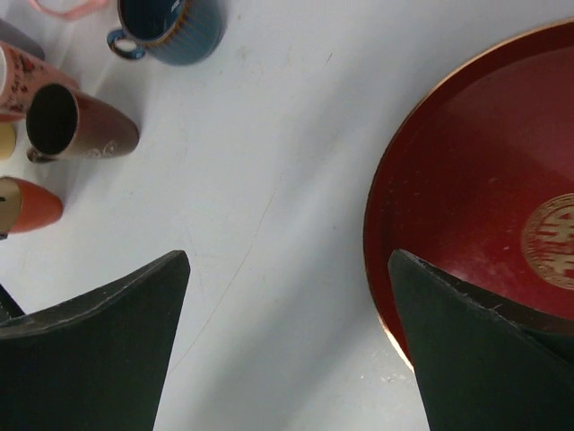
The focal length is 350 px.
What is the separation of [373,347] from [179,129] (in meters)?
0.285

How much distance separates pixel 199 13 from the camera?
304mm

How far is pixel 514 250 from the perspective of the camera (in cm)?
26.4

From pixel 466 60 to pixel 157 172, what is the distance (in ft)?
1.020

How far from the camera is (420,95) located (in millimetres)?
287

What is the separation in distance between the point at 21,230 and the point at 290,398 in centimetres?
34.3

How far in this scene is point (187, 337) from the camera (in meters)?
0.370

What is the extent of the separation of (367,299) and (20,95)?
15.35 inches

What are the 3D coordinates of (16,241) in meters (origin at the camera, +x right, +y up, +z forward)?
(-0.365, -0.031, 0.460)

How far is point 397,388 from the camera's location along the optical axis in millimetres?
298

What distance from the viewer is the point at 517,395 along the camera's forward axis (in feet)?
0.224

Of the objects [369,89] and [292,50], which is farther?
[292,50]

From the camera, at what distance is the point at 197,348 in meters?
0.367

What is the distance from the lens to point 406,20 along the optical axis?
0.289 meters

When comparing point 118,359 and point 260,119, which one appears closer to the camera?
point 118,359

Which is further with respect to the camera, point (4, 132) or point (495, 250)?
point (4, 132)

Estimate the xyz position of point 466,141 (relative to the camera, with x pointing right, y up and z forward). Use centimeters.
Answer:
(13.8, 6.0, 27.2)
